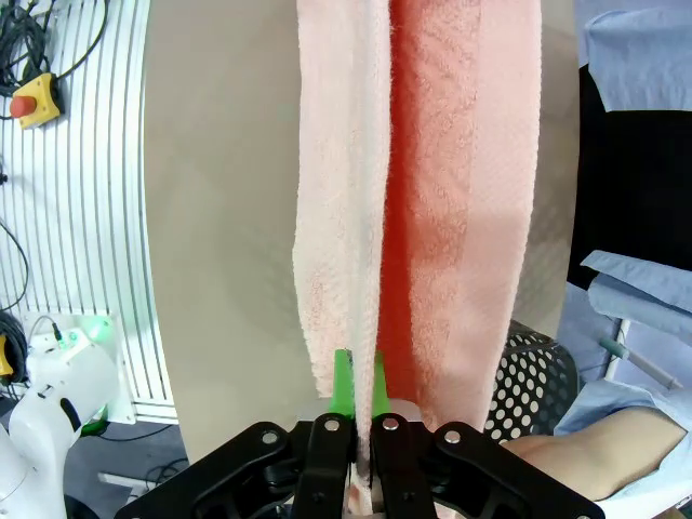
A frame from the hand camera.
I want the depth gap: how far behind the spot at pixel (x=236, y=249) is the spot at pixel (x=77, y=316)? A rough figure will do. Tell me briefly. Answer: My estimate is 140 mm.
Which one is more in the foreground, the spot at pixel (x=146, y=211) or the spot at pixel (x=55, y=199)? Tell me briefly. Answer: It looks like the spot at pixel (x=146, y=211) is nearer.
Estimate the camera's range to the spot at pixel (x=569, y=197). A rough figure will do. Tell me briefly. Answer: I'd say 504 mm.
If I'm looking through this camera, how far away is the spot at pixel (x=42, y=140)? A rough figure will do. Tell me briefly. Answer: Looks like 534 mm.
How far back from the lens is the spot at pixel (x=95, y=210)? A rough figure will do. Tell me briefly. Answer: About 578 mm from the camera.
